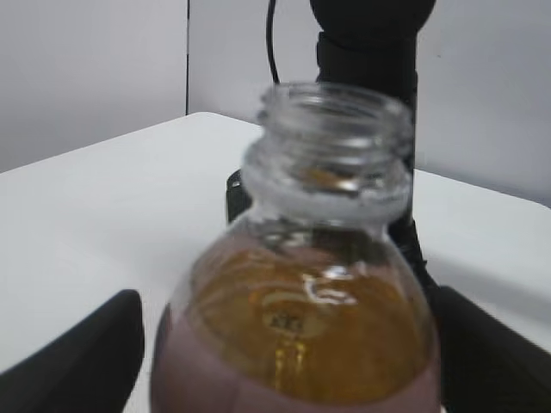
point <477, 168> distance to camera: 62.7 centimeters
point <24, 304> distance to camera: 30.2 centimeters
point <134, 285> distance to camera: 33.6 centimeters
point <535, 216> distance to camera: 55.1 centimeters
